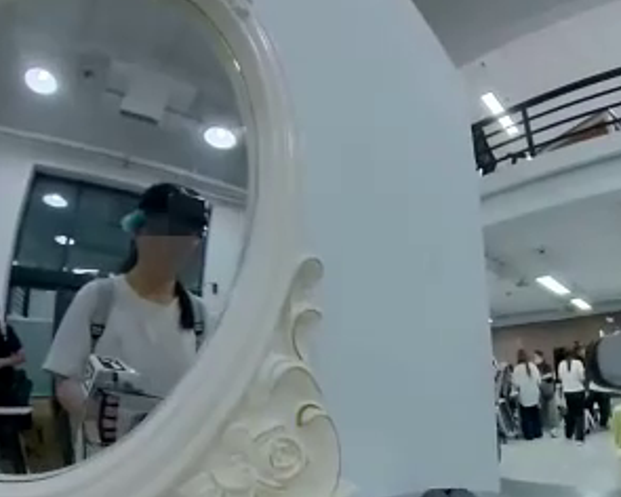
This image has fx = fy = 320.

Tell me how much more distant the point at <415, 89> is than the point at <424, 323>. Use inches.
9.0 inches
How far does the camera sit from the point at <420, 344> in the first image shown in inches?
21.3 inches
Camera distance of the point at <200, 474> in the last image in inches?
10.5 inches
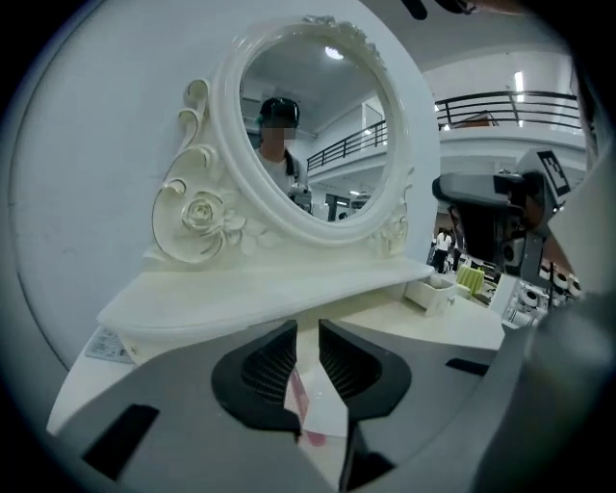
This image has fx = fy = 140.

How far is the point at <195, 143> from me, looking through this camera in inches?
6.1 inches
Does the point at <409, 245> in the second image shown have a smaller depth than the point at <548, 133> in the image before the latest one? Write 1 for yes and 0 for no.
1
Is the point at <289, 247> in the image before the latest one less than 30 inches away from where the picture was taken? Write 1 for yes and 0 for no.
1
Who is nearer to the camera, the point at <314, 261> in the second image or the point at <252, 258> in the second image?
the point at <252, 258> in the second image
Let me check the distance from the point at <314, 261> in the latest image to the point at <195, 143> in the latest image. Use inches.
11.8 inches
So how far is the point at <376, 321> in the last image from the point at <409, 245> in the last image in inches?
19.6 inches
